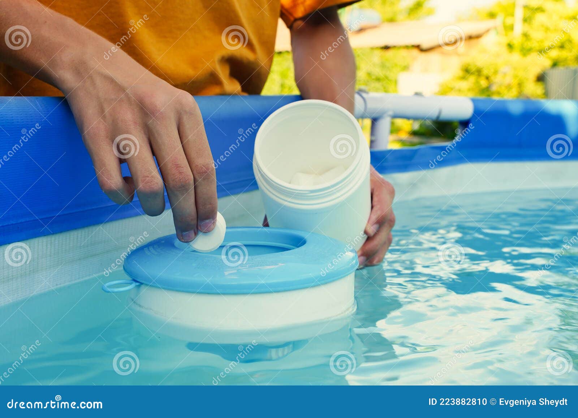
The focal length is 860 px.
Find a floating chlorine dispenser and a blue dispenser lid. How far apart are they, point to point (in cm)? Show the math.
Floating chlorine dispenser: pixel (242, 280), depth ≈ 59.3 cm
Blue dispenser lid: pixel (243, 262), depth ≈ 62.3 cm
Difference across the image ≈ 1.1 cm
Depth difference = 62.3 - 59.3 = 3.0 cm
Distance = sqrt(difference across the image^2 + depth difference^2) = sqrt(1.1^2 + 3.0^2) = 3.2 cm
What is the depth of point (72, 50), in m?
0.58
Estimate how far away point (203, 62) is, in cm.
83.0
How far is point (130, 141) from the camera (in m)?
0.56
